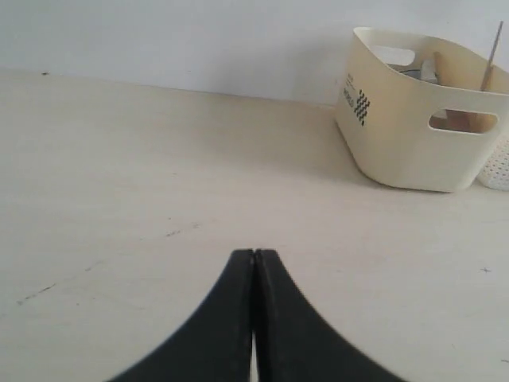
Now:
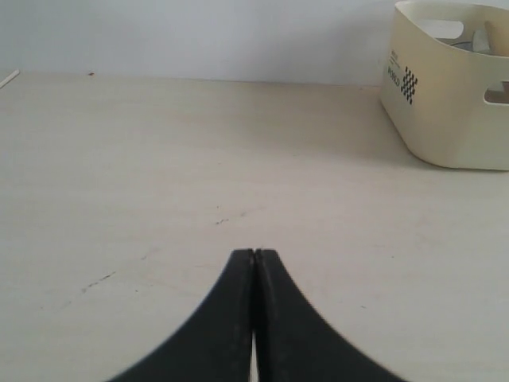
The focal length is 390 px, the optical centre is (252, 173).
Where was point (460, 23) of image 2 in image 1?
[412, 52]
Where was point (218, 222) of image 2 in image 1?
[169, 234]
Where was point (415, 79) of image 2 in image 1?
[368, 102]
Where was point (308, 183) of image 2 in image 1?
[263, 197]
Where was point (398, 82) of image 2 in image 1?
[352, 103]
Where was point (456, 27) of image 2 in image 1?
[407, 55]
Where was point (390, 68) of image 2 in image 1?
[345, 89]
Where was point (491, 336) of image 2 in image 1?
[428, 351]
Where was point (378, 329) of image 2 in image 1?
hidden
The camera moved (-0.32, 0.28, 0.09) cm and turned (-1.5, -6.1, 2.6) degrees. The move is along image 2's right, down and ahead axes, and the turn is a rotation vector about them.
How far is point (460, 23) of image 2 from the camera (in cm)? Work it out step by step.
In image 1: (412, 52)
Lens distortion: small
With the camera's turn undone = (412, 52) rotated by (1.5, 6.1, -2.6) degrees = (458, 26)
Shift in y = 26 - 23 = 3 px, too small to triangulate
Estimated depth: about 59.0 cm
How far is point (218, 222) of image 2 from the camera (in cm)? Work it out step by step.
In image 1: (169, 234)
Lens distortion: small
With the camera's turn undone = (169, 234) rotated by (1.5, 6.1, -2.6) degrees = (214, 225)
Shift in x = 214 - 218 = -4 px, too small to triangulate
Estimated depth: about 38.1 cm
